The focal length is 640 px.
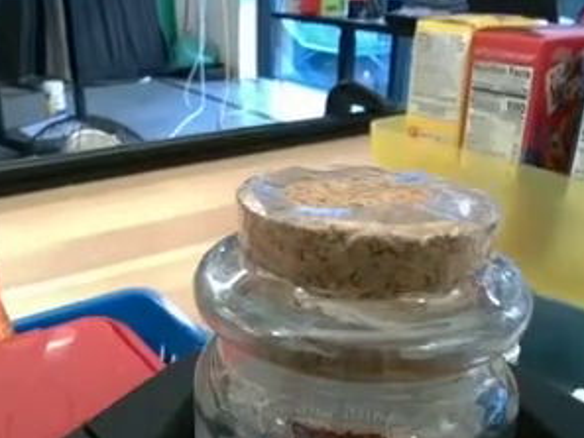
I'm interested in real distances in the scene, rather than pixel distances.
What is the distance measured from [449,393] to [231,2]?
199.20 inches

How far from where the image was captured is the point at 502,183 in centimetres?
33.1

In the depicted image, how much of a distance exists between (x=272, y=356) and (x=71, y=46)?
3860 mm

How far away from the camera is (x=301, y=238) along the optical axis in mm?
65

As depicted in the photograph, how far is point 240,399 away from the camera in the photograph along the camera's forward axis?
0.069 metres

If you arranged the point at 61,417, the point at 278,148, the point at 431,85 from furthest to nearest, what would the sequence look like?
the point at 278,148 → the point at 431,85 → the point at 61,417

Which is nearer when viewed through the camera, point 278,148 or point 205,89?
point 278,148

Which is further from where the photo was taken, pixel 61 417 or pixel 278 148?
pixel 278 148

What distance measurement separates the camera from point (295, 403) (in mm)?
66

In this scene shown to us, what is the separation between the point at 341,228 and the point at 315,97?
4421mm

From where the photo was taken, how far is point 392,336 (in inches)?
2.45

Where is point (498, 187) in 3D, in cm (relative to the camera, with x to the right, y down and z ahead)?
(10.6, -1.6, 33.4)

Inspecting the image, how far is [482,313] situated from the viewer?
6.6 centimetres

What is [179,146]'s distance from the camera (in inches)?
20.74

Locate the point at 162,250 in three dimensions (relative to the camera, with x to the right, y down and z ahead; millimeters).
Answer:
(-76, 19, 371)

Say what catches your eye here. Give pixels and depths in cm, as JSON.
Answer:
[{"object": "jar", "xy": [366, 399], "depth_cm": 6.5}]

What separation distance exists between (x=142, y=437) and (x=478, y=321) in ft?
0.127

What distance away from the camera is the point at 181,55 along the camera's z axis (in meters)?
5.021
